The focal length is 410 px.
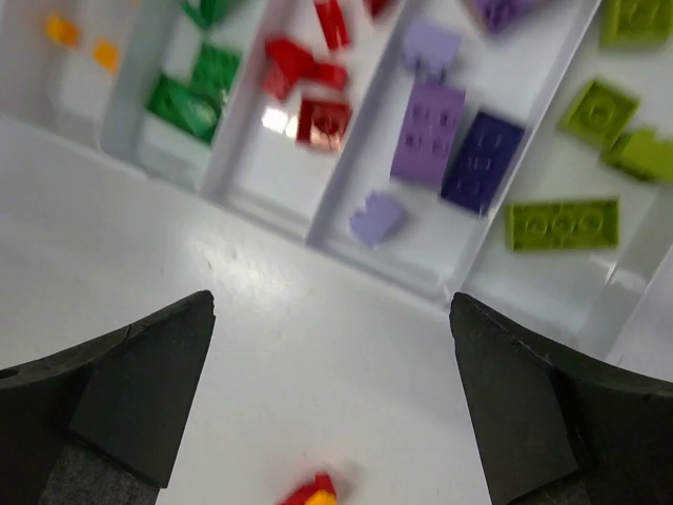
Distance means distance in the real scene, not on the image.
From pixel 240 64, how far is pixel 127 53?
7.5cm

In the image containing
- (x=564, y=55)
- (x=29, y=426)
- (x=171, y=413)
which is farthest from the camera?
(x=564, y=55)

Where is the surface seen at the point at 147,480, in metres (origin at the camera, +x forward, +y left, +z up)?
(0.102, 0.049, -0.057)

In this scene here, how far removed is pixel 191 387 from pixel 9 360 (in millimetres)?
341

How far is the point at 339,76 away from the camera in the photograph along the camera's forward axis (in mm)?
270

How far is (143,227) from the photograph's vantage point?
0.324 m

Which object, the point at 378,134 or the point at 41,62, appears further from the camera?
the point at 41,62

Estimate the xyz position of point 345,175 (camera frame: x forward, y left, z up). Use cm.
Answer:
(28.9, 0.0, 5.3)

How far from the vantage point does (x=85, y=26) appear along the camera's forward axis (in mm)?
308

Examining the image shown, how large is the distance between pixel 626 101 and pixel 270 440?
34.3 cm

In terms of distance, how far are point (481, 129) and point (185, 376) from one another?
8.91 inches

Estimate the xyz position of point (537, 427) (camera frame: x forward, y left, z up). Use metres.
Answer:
(0.081, -0.038, -0.035)

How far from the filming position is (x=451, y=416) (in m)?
0.306

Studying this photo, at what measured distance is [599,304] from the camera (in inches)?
10.80

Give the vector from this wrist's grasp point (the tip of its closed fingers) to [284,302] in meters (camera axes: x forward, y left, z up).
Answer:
(0.165, 0.041, -0.021)

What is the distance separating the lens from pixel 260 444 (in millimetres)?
333

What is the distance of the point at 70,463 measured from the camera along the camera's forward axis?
2.92 inches

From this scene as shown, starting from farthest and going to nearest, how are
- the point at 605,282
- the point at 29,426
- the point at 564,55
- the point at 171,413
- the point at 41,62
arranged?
the point at 41,62, the point at 605,282, the point at 564,55, the point at 171,413, the point at 29,426

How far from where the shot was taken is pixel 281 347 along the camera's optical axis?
0.320m

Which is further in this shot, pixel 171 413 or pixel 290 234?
pixel 290 234

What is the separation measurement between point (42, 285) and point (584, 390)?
15.96 inches

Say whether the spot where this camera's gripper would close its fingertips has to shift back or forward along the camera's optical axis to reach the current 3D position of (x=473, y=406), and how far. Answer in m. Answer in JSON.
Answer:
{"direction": "back", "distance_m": 0.028}

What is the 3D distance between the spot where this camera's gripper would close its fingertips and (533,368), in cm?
7.9

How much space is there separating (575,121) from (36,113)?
39.2 cm

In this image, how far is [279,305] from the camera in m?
0.315

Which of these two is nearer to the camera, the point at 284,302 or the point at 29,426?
the point at 29,426

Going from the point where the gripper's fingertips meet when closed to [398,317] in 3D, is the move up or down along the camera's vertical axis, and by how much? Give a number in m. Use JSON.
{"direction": "down", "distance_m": 0.030}
